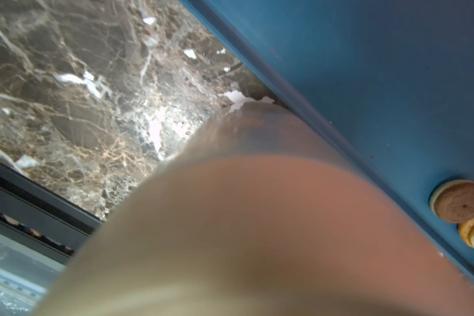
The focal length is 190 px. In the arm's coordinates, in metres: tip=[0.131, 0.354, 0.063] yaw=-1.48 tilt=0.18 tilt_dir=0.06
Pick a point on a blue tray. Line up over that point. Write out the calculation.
Blue tray: pixel (397, 55)
Going straight down, the gripper lands at: (256, 202)
Error right in the picture ≈ 0.079 m
Error up in the picture ≈ 0.092 m
Picture right, in the arm's axes = (cos(yaw), sin(yaw)) = (cos(-1.48), sin(-1.48)) = (0.091, -0.996)
Picture up, in the arm's axes = (-sin(yaw), cos(yaw)) = (0.996, 0.091)
Move = error right × picture right + error up × picture up = 0.079 × (0.091, -0.996) + 0.092 × (0.996, 0.091) = (0.099, -0.070) m
New position = tip + move = (0.131, 0.354) + (0.099, -0.070) = (0.230, 0.284) m
Length of the move = √(0.099² + (-0.070)²) = 0.121 m
Lined up to begin with (within 0.02 m)? 0.121 ≥ 0.02, so no
